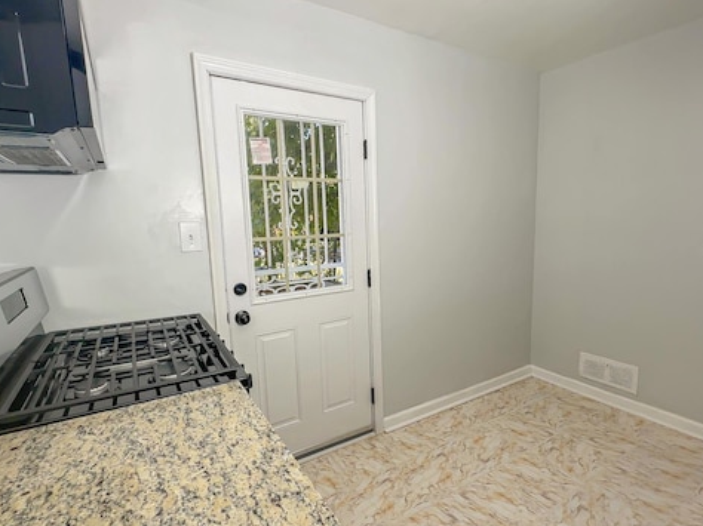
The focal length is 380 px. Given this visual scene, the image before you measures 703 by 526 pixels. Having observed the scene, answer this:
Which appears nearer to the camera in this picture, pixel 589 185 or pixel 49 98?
pixel 49 98

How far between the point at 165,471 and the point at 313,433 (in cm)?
165

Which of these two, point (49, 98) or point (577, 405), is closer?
point (49, 98)

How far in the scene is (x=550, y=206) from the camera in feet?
9.57

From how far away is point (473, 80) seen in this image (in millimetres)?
2582

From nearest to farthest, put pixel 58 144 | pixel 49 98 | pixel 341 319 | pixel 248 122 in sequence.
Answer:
pixel 49 98 → pixel 58 144 → pixel 248 122 → pixel 341 319

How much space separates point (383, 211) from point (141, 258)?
1.29m

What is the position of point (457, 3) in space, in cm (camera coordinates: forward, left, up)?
(196, -55, 132)

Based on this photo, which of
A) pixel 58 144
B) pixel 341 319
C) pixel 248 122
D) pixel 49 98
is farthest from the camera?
pixel 341 319

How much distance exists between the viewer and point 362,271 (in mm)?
2295

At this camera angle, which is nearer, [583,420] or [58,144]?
[58,144]

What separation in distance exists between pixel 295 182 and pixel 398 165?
2.20 ft

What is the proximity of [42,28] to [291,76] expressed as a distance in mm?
1363

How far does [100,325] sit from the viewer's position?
1601mm

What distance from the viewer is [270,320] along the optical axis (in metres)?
2.04

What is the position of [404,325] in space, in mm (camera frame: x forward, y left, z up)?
(2467, -349, -410)

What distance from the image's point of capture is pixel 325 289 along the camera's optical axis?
2195mm

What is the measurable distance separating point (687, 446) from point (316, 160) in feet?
8.89

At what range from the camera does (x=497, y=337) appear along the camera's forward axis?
293 centimetres

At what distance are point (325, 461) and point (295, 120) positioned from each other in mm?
1889

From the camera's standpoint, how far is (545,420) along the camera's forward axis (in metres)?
2.48

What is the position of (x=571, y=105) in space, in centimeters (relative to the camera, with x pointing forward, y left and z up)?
(272, -160, 113)

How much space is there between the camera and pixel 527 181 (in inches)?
116
